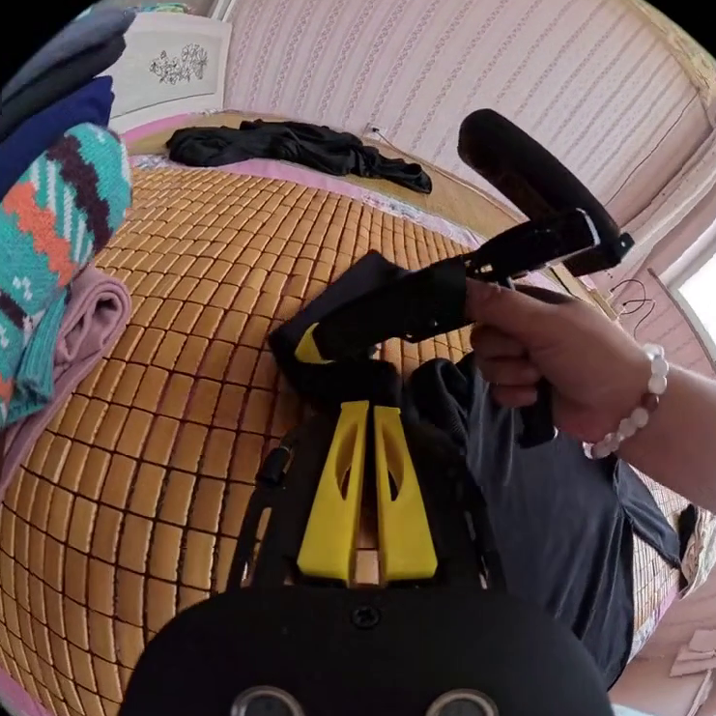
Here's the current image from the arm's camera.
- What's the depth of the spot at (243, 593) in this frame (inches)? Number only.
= 1.6
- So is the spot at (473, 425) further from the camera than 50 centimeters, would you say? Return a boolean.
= False
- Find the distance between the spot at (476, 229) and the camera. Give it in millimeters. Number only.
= 748
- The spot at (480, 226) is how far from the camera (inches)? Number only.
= 30.8
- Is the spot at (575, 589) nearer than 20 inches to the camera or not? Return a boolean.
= True
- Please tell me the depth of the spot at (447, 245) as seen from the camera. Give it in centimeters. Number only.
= 56.9
